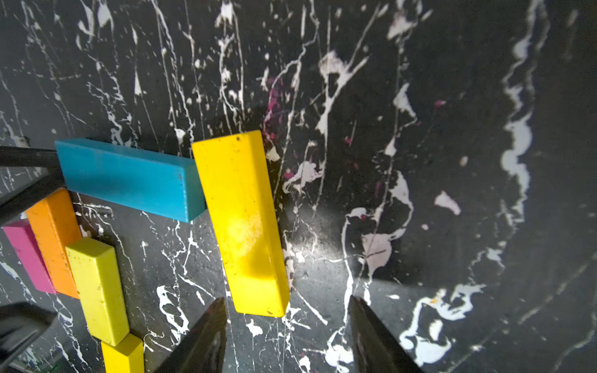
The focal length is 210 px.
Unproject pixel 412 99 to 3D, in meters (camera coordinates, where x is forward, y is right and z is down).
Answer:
(0.079, 0.046, -0.032)

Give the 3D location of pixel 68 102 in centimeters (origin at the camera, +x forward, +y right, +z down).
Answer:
(12.7, -13.5, -4.9)

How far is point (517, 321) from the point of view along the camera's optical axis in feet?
0.30

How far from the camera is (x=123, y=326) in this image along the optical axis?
0.18m

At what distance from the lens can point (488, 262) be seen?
8.9 cm

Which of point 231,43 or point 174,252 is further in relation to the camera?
point 174,252

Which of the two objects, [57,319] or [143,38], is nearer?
[143,38]

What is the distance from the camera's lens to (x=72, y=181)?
4.91 inches

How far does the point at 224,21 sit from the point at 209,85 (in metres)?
0.03

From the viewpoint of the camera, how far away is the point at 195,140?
110mm

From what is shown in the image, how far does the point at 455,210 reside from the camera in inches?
3.40

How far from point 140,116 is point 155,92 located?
1.7cm

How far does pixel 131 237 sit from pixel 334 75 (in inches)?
6.47

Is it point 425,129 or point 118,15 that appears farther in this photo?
point 118,15

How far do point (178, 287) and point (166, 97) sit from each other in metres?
0.12

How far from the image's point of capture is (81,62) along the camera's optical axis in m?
0.12

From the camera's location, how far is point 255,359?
151 mm
